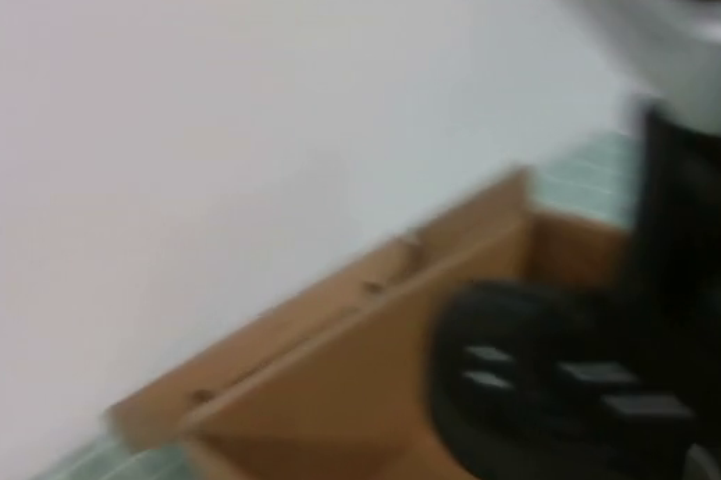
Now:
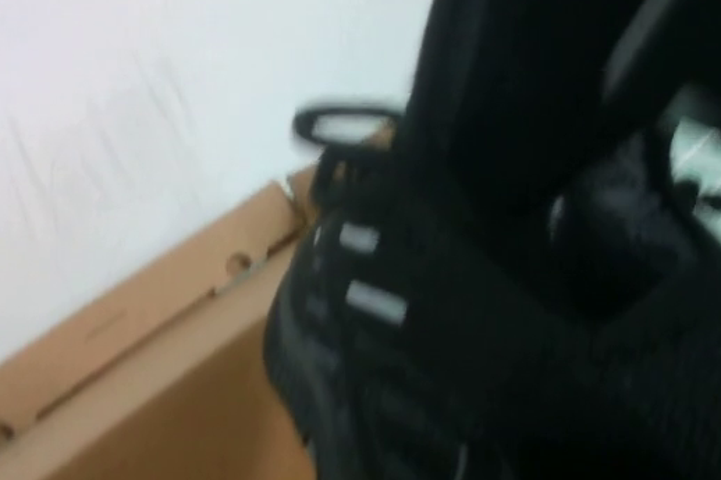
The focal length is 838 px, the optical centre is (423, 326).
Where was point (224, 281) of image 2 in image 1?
[360, 302]
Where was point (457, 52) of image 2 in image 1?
moved
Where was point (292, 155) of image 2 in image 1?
[409, 220]
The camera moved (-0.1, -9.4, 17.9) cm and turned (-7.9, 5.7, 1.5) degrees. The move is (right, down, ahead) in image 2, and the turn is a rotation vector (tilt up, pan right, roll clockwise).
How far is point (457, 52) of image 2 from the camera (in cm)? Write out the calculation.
In image 1: it moved, so can't triangulate
Depth by eye ≈ 15.6 cm
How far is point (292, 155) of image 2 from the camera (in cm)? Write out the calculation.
In image 1: (409, 220)
Lens distortion: small
Corrected for the turn = (409, 220) rotated by (7.9, -5.7, -1.5) degrees = (319, 100)
Disparity in y = 100 − 155 = -55 px
Pixels from centre = 100 − 326 = -226 px
Depth = (focal length × move down − pixels from centre × move ahead) / disparity = (838 × (-9.4) − (-226) × 17.9) / (-55) = (-7877.2 − (-4045.4)) / (-55) = -3831.8 / (-55) = 69.7 cm
